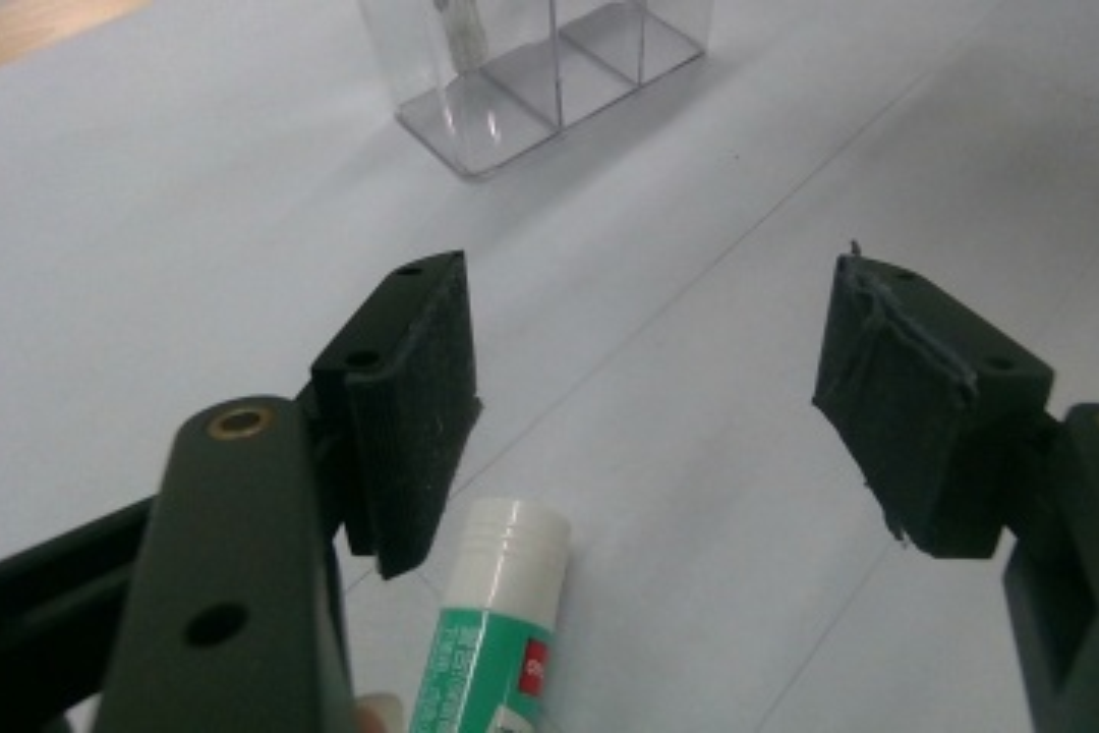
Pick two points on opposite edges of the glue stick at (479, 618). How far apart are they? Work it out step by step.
Real span ~ 2.4 cm
Opposite edges: (441, 610), (552, 634)
Span in the image = sqrt((552 - 441)**2 + (634 - 610)**2) = 114 px
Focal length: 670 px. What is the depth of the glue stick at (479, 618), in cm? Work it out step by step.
Depth = focal length * real span / span in the image = 670 * 2.4 / 114 = 14.1 cm
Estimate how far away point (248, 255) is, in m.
0.225
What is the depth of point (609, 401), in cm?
19.2
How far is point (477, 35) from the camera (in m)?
0.203
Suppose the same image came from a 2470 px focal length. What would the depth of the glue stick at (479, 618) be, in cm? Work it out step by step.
Depth = focal length * real span / span in the image = 2470 * 2.4 / 114 = 52.0 cm
